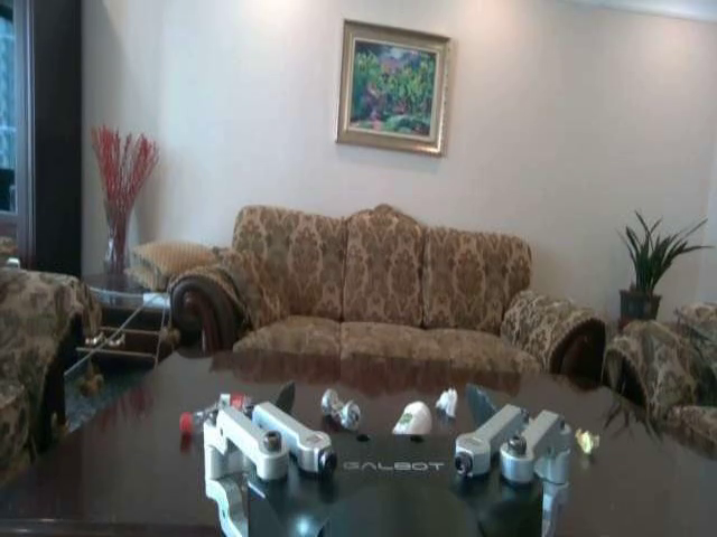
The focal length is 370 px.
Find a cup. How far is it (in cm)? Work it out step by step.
Position in the image: (412, 418)
Edge pixels: (399, 418), (431, 418)
Size in the image = 431 - 399 = 32 px
Physical size ≈ 8.2 cm
Depth = focal length · physical size / size in the image = 370 · 8.2 / 32 = 94.8 cm
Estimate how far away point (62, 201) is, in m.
2.489
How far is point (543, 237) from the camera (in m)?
2.952
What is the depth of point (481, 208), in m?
2.906
